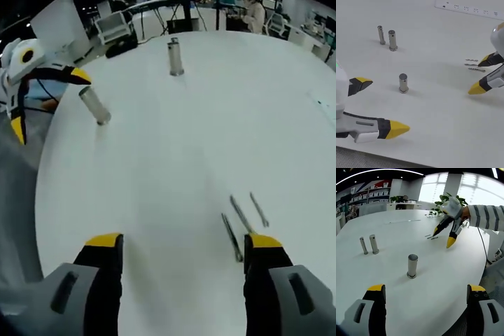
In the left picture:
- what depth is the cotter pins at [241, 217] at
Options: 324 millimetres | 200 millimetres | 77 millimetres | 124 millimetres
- 124 millimetres
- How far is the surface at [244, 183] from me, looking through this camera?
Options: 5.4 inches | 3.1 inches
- 5.4 inches
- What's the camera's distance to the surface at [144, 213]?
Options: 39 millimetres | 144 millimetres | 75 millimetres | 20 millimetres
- 144 millimetres
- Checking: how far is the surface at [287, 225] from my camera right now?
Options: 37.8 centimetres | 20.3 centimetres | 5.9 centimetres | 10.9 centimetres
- 10.9 centimetres
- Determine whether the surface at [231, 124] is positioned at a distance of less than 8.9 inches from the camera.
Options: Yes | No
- Yes
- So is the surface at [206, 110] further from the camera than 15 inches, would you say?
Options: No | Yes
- No
